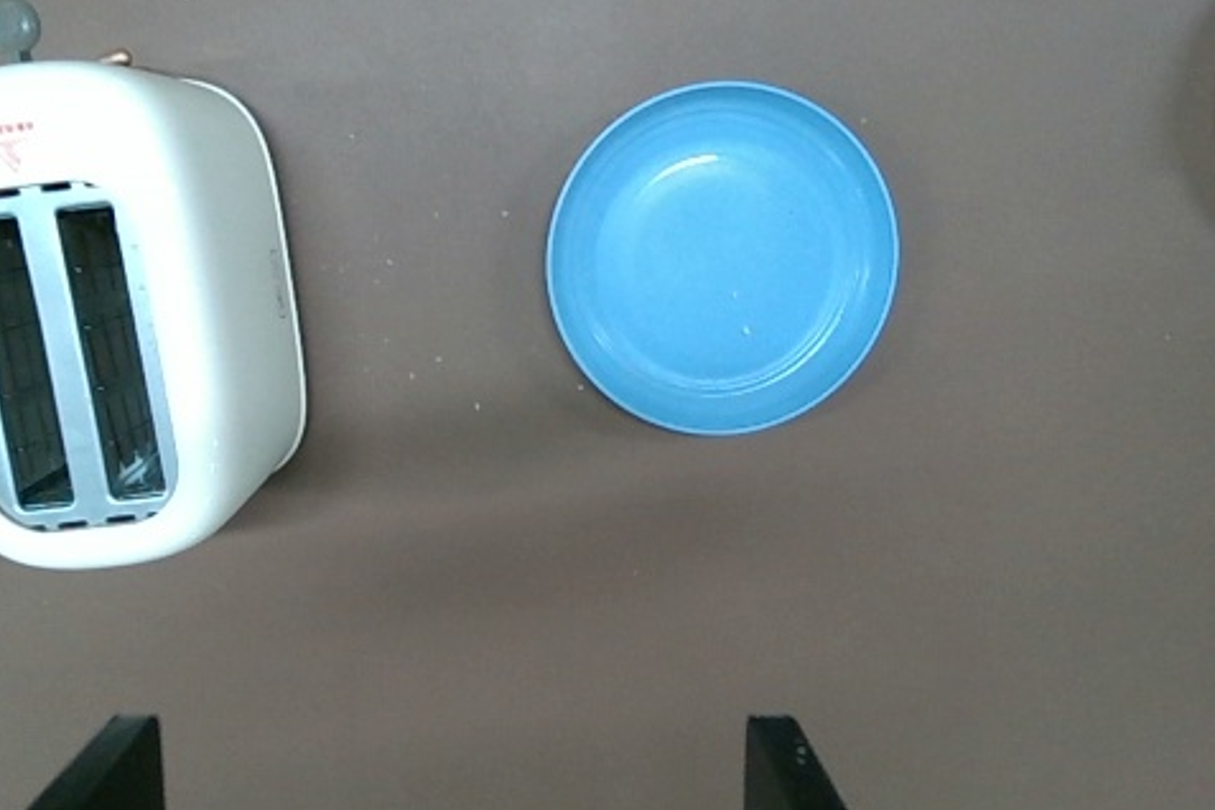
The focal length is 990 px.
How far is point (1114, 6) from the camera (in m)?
0.554
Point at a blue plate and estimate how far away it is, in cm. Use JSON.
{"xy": [724, 222], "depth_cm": 56.6}
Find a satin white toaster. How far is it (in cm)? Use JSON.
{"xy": [108, 362], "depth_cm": 44.8}
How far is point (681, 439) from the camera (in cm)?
59.9
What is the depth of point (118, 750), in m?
0.135
